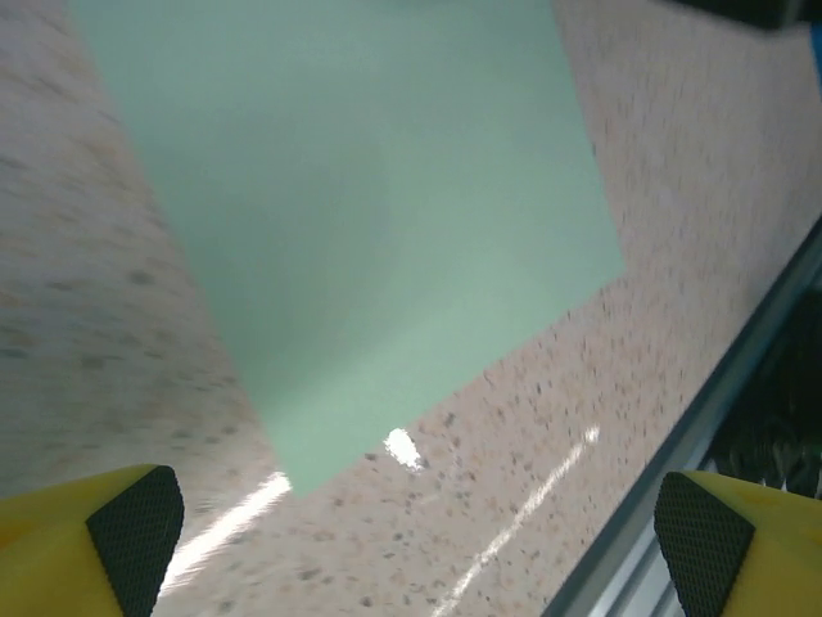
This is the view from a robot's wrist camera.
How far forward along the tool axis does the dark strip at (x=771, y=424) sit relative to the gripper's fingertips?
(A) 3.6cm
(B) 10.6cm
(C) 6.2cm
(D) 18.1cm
D
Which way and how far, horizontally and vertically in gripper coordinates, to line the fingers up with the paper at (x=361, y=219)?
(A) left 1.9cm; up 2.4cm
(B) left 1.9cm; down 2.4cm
A
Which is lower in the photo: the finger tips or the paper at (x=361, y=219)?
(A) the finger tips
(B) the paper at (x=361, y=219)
A
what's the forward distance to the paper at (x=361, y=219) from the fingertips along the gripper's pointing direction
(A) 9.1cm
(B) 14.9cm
A
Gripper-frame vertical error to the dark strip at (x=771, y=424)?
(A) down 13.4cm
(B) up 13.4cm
A
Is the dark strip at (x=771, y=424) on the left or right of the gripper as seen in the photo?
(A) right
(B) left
A
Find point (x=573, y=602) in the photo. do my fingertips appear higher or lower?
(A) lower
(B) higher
B
